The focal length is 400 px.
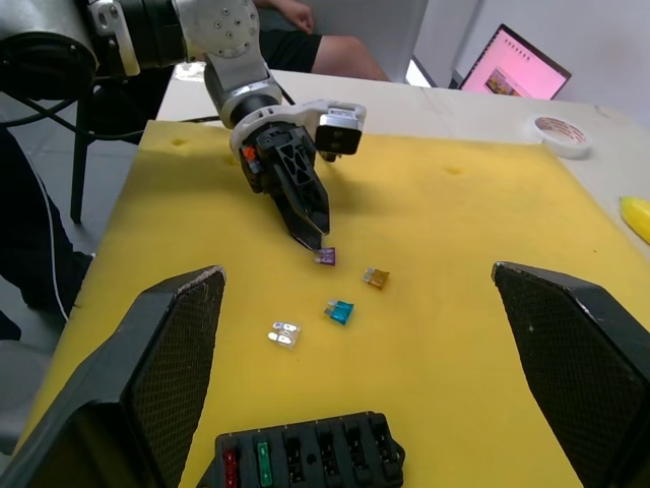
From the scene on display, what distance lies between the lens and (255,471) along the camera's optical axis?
18.7cm

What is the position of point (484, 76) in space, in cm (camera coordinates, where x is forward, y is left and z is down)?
(109.3, -43.3, -46.0)

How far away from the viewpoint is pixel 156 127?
1.427ft

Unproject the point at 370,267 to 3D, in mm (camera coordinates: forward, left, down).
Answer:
(334, -35, 21)

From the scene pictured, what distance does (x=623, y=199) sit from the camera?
0.497 metres

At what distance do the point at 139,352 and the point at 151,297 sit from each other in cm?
1.5

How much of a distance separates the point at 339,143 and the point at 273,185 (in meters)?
0.074

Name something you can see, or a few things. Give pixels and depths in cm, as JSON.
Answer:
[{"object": "green fuse", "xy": [262, 456], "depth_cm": 19.1}]

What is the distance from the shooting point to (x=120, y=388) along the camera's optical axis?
2.23 inches

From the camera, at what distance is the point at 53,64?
10.46 inches

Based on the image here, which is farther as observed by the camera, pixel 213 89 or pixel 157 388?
pixel 213 89

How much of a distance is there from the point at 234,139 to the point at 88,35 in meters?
0.126

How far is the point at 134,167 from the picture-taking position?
0.381m

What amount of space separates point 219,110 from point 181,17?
8.0cm

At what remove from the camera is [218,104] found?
1.181ft

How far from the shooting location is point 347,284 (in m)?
0.317

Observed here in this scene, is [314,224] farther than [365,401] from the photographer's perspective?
Yes
